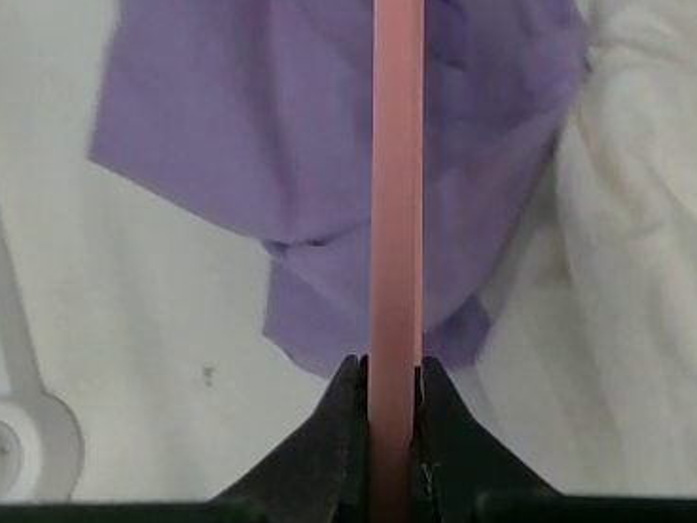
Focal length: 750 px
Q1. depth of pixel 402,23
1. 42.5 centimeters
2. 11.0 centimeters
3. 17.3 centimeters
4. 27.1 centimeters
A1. 2.

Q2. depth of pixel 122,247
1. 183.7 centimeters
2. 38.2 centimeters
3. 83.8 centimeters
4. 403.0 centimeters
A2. 2.

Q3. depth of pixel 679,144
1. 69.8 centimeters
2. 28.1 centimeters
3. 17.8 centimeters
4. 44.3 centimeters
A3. 2.

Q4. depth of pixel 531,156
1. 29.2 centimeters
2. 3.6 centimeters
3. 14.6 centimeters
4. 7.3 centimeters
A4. 1.

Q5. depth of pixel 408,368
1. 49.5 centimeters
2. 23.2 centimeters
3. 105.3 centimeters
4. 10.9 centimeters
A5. 4.

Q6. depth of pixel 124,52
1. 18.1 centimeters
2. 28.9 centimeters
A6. 2.

